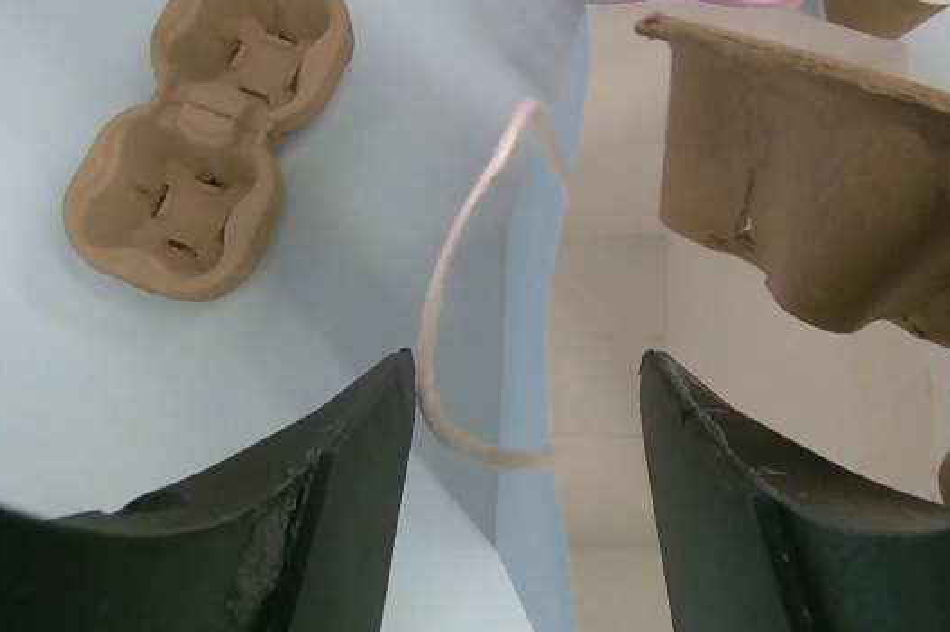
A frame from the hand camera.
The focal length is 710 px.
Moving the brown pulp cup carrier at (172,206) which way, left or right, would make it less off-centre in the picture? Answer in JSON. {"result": "right"}
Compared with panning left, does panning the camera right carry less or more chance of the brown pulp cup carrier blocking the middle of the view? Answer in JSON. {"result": "less"}
